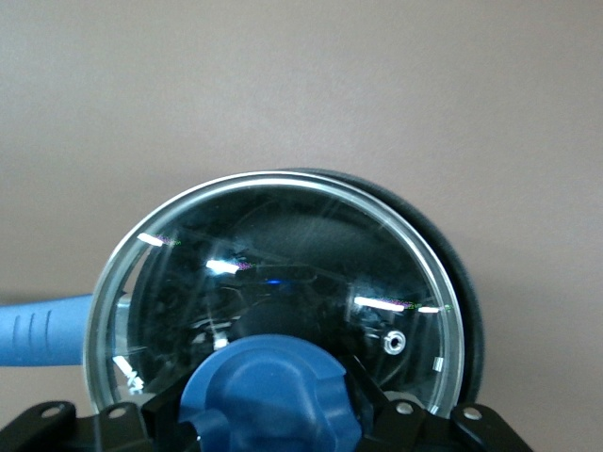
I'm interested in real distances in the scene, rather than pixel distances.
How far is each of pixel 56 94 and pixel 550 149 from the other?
341mm

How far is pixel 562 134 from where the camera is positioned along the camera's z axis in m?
0.231

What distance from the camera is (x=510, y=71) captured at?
0.756 feet

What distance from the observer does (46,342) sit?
0.181m

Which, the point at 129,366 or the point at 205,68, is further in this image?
the point at 205,68

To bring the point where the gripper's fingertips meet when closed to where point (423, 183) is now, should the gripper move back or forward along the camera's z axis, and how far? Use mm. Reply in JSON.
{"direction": "forward", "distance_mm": 78}

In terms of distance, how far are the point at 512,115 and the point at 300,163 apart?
0.460 ft

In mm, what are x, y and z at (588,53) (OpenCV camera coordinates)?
(176, -110, 225)

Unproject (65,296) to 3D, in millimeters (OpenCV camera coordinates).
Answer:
(-181, 50, 274)

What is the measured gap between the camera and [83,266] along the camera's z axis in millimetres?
271

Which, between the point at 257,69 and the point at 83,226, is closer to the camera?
the point at 257,69

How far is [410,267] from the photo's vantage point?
0.165 meters

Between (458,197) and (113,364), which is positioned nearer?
(113,364)

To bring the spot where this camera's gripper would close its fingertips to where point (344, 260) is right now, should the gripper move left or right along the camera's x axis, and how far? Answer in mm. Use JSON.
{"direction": "right", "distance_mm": 29}

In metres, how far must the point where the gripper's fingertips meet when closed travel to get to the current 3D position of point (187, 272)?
0.063

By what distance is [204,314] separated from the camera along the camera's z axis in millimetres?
169

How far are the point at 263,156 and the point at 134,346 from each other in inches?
5.57

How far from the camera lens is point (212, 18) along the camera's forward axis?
245 millimetres

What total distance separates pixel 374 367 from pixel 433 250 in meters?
0.059

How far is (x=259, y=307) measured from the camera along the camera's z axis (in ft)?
0.538

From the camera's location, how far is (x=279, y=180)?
168 mm

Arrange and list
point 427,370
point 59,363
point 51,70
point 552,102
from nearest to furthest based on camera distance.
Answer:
point 427,370, point 59,363, point 552,102, point 51,70

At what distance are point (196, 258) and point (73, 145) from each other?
0.541 feet

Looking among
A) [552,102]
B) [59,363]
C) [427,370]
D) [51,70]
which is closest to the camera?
[427,370]

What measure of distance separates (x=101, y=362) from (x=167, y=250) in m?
0.060

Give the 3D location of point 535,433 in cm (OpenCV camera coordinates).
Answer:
(16.0, 14.1, 25.1)

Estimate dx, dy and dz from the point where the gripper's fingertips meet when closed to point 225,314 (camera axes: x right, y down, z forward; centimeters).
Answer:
(-2.6, -2.3, 0.2)
